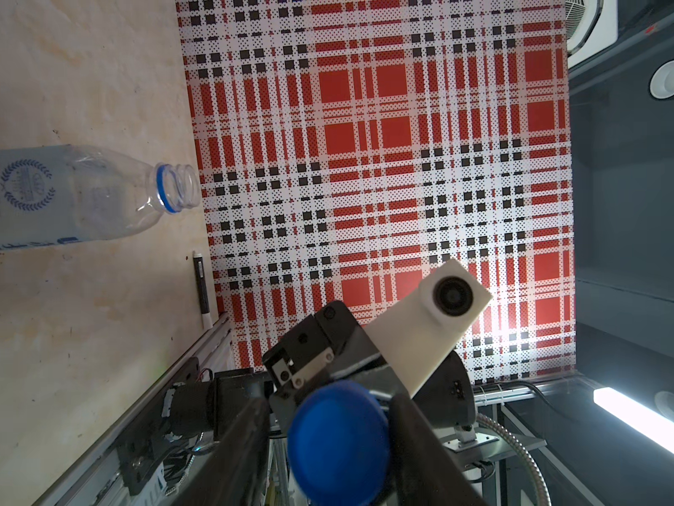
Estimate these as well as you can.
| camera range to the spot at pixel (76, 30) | 0.313 metres |
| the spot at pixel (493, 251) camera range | 0.740 metres |
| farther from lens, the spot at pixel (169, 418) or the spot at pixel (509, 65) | the spot at pixel (509, 65) |
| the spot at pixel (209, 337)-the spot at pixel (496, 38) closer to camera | the spot at pixel (209, 337) |
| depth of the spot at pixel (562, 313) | 0.778 metres |
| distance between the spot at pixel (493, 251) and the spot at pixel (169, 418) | 0.751 metres |
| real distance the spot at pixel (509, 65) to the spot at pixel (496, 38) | 0.069 metres |
